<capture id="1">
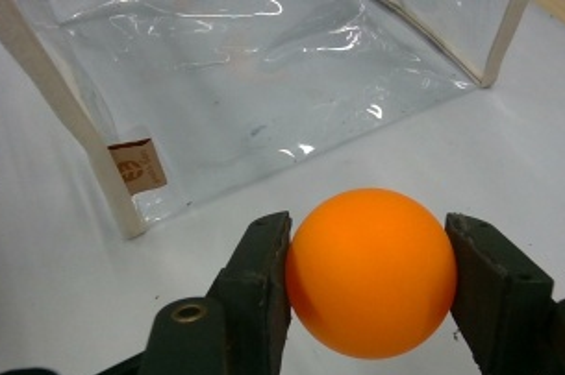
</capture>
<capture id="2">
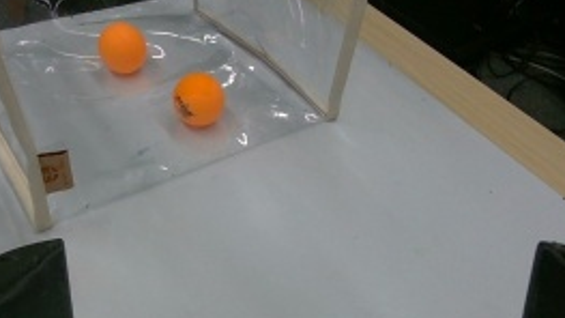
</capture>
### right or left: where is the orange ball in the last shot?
left

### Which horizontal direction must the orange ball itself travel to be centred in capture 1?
left

